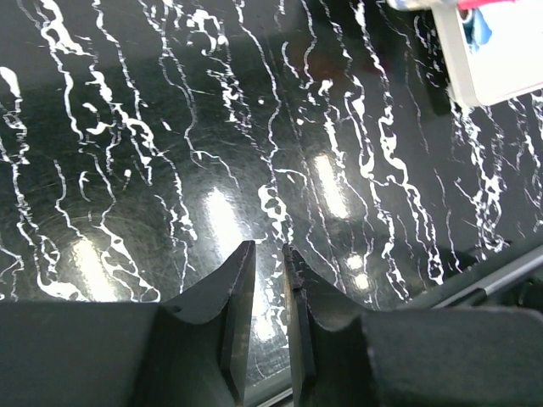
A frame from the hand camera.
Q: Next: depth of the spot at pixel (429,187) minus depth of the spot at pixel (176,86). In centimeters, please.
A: 10.4 cm
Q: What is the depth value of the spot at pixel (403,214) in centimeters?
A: 41.9 cm
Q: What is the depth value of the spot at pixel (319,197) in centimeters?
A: 38.0 cm
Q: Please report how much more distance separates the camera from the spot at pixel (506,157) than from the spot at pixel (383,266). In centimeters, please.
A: 6.4 cm
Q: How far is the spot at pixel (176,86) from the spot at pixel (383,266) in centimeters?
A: 31.5 cm
